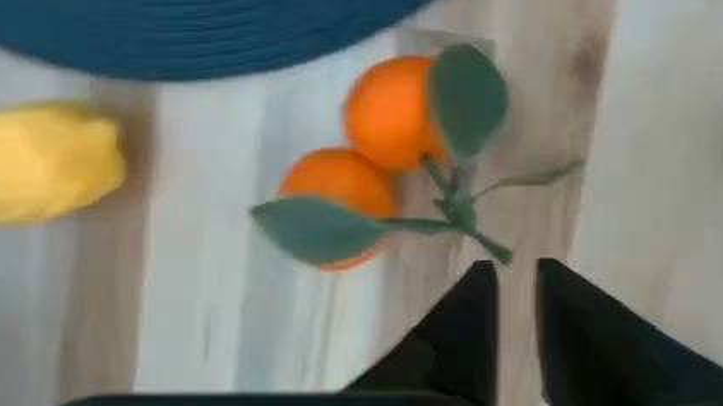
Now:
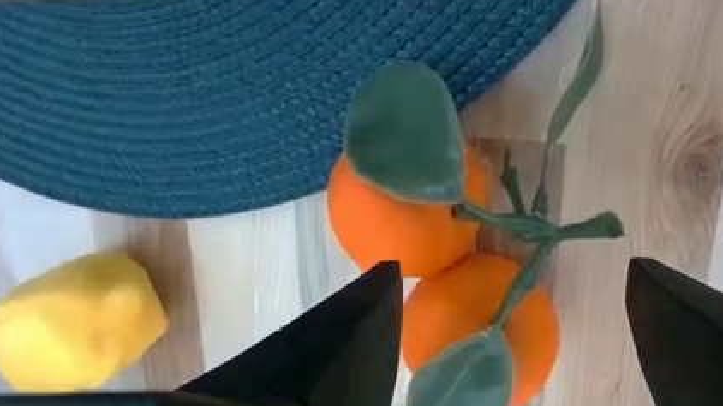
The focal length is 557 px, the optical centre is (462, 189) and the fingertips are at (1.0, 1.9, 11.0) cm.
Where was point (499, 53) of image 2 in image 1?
out of view
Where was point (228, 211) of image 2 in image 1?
[203, 78]
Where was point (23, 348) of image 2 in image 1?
out of view
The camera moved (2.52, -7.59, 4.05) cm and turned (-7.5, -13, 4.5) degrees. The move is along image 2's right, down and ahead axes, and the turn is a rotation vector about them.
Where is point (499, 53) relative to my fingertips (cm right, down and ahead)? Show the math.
Same point in image 1: out of view, so can't triangulate
Estimated depth ~ 15.5 cm
Right of the camera = (x - centre x) * depth / focal length = (499 - 462) * 15.5 / 557 = 1.0 cm
Down from the camera = (y - centre y) * depth / focal length = (53 - 189) * 15.5 / 557 = -3.8 cm
Offset = (right, down, depth) - fingertips = (1.0, -3.8, 15.5) - (1.0, 1.9, 11.0) = (0.0, -5.7, 4.5) cm
Is that point where the fingertips would close? no
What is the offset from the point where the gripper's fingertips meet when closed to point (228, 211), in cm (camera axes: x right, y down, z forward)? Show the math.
Same point in image 1: (203, 78)
Lens distortion: small
With the camera's turn undone = (203, 78) rotated by (7.5, 13, -4.5) degrees = (329, 26)
Disparity in y = 26 - 211 = -185 px
Pixels from centre = 26 - 189 = -163 px
Depth = (focal length * move down - pixels from centre * move ahead) / disparity = (557 * (-7.59) - (-163) * 4.05) / (-185) = (-4227.63 - (-660.15)) / (-185) = -3567.48 / (-185) = 19.3 cm
Right of the camera = (x - centre x) * depth / focal length = (228 - 462) * 19.3 / 557 = -8.1 cm
Down from the camera = (y - centre y) * depth / focal length = (211 - 189) * 19.3 / 557 = 0.8 cm
Offset = (right, down, depth) - fingertips = (-8.1, 0.8, 19.3) - (1.0, 1.9, 11.0) = (-9.1, -1.1, 8.3) cm
Is that point where the fingertips would close? no
